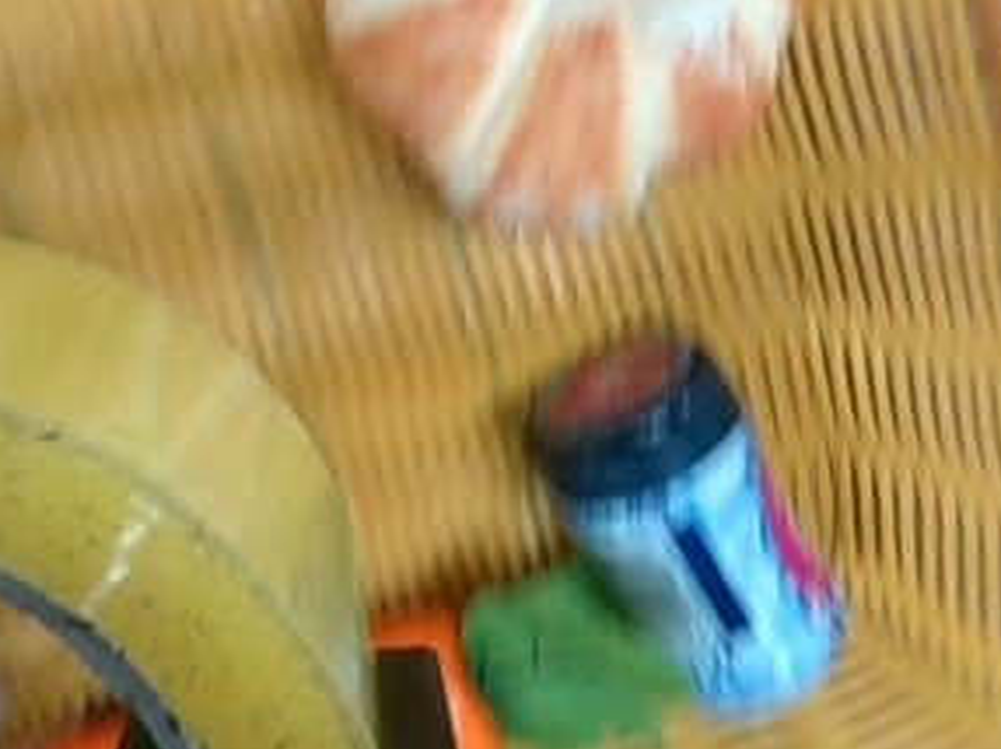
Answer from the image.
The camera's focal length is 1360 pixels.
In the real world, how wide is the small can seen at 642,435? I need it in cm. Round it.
~4 cm
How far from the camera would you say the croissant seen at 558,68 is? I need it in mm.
~266 mm
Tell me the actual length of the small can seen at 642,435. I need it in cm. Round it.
~9 cm
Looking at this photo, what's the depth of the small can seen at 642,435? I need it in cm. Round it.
~29 cm
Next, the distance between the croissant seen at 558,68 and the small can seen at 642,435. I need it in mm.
~83 mm
